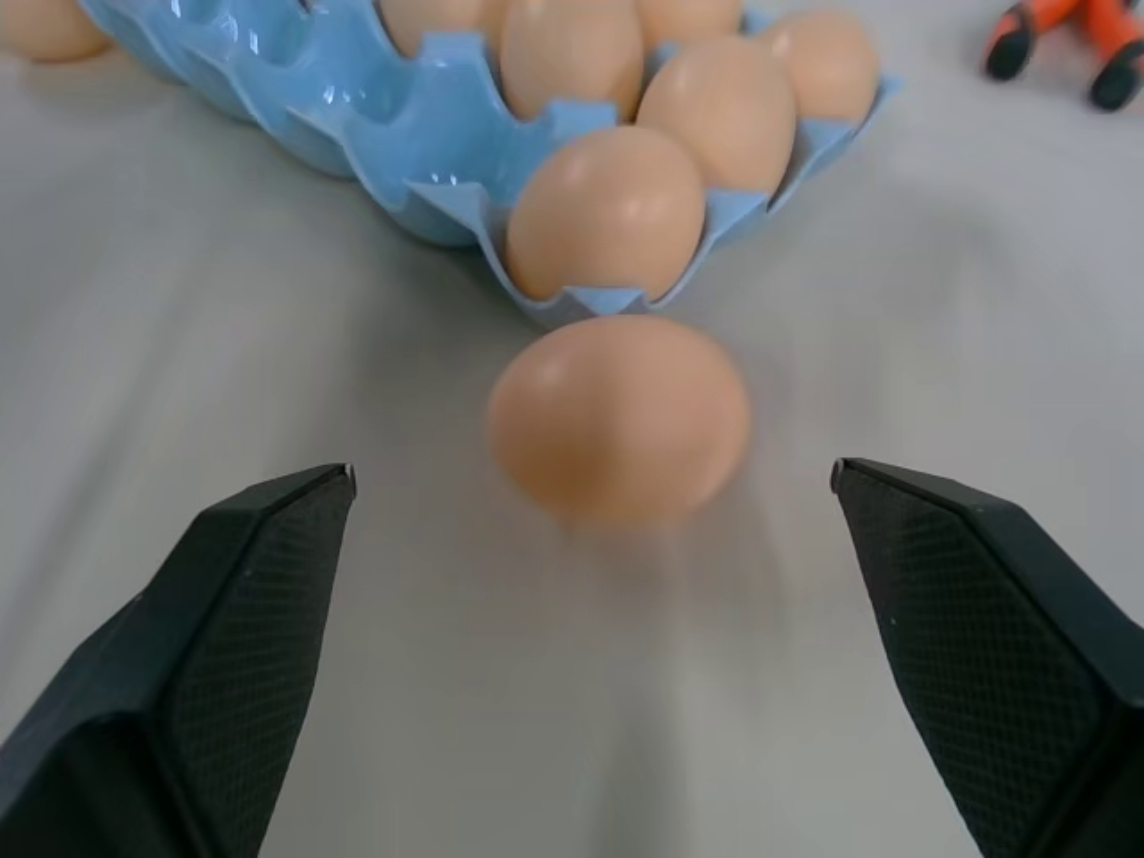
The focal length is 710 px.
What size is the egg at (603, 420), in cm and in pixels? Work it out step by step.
Physical size: about 5.5 cm
Opposite edges: (487, 420), (749, 420)
Apparent size = 749 - 487 = 262 px
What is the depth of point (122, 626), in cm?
6.1
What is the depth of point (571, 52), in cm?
19.9
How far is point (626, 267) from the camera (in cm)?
15.5
